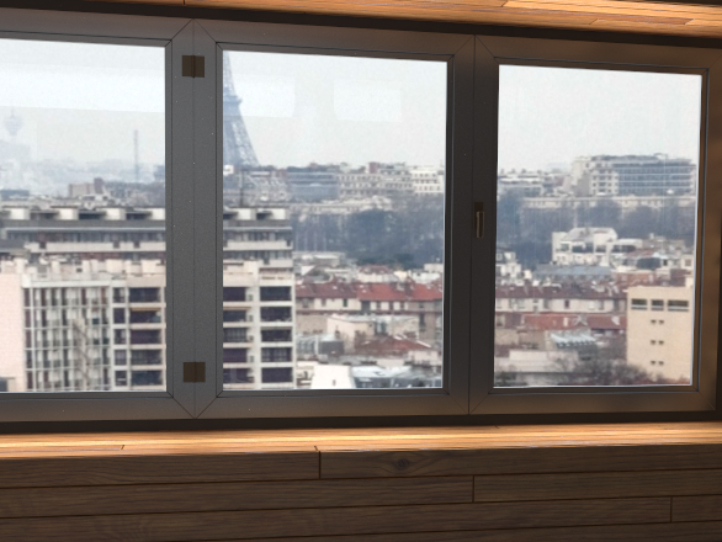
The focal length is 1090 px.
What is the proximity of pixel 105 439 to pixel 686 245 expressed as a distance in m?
2.18

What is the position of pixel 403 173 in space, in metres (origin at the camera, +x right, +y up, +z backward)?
(0.15, 0.34, -3.87)

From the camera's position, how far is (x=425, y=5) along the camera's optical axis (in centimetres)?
363

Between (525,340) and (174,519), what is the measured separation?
1406mm

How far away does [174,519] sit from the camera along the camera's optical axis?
3.31m

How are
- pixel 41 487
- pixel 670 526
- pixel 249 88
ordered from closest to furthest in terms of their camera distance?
pixel 41 487 → pixel 670 526 → pixel 249 88

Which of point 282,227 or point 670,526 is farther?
point 282,227

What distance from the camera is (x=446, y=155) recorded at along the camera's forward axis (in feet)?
12.7

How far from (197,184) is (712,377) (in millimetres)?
2005

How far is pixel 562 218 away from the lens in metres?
3.94

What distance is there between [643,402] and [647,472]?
0.51 metres

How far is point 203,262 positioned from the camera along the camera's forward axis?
377cm

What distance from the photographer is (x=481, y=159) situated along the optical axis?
12.7ft

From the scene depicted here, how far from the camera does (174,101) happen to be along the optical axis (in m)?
3.75

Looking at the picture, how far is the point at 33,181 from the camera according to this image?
3716 mm

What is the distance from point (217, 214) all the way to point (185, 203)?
11 cm

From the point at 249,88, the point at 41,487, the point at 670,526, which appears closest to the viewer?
the point at 41,487

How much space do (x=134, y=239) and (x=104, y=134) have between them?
1.17 feet

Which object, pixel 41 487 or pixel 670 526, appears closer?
pixel 41 487

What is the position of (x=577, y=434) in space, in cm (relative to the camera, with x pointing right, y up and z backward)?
(74, -56, -370)

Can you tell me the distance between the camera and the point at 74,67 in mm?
3726

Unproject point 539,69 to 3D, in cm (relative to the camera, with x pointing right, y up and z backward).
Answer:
(64, 72, -393)
